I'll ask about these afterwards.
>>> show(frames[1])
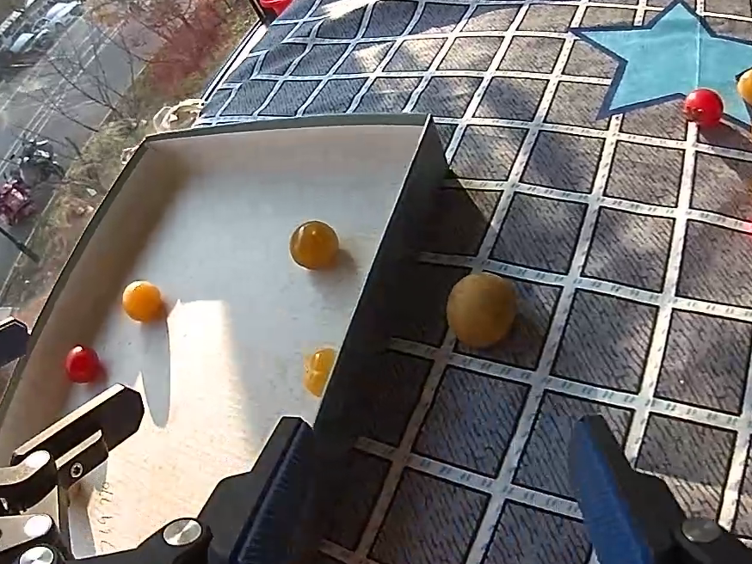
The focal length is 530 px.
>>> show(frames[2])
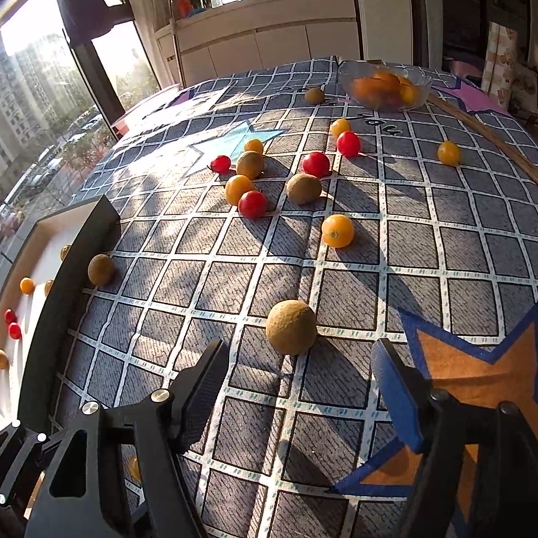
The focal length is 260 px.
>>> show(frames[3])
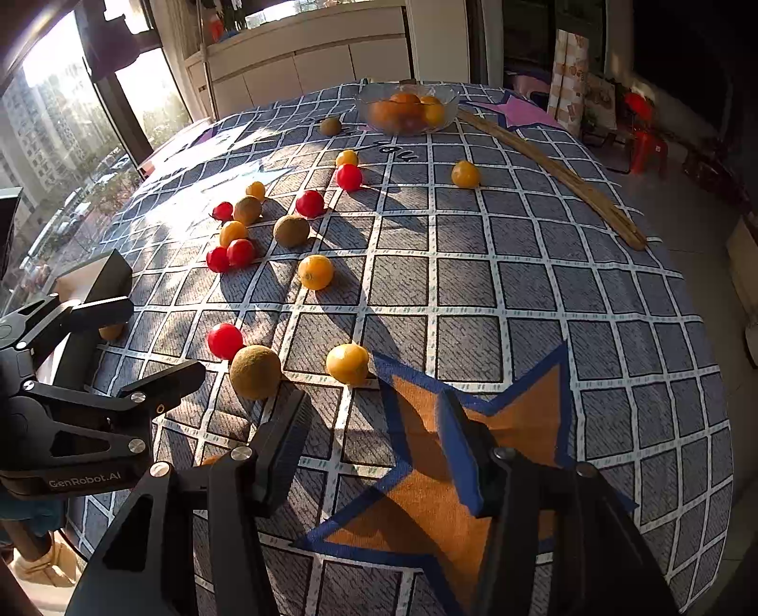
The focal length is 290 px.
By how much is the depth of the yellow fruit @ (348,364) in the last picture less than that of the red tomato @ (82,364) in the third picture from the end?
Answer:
10.9cm
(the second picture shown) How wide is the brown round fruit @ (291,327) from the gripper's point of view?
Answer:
2.4cm
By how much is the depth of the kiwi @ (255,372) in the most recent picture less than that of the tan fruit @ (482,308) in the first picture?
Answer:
6.2cm
